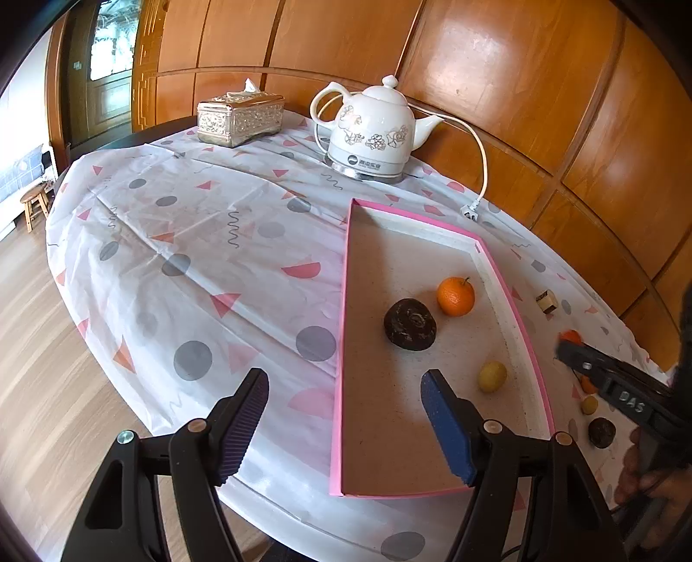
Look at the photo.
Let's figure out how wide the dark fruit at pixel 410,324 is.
1.7 inches.
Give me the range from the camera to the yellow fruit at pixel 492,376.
7.5 inches.
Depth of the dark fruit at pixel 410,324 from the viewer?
7.9 inches.
